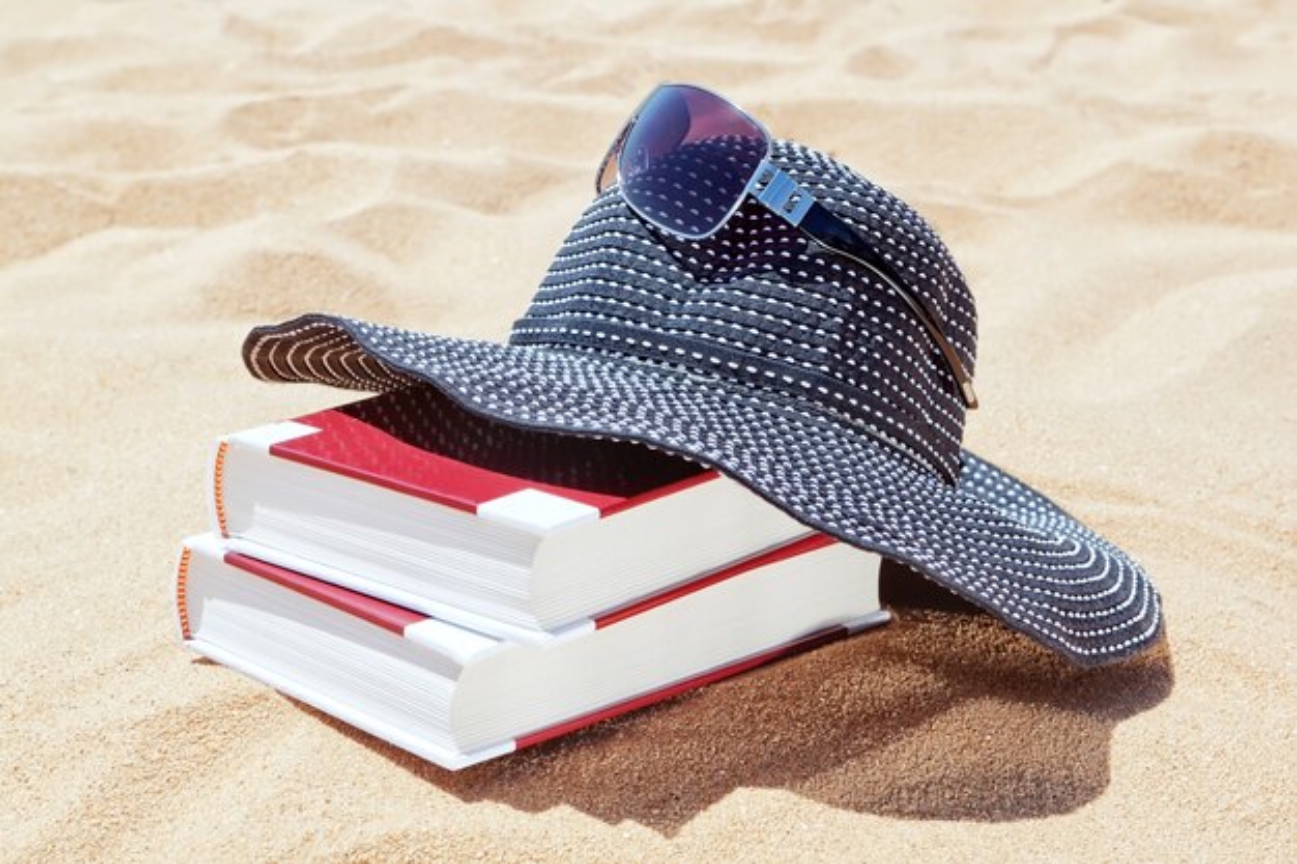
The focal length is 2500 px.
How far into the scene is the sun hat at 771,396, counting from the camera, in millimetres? Somewhere near 975 mm.
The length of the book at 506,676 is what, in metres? I'd put the book at 506,676 at 0.267 m.
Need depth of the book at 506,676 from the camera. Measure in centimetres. 92.3 cm from the camera.
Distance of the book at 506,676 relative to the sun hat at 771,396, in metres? 0.153 m or so.
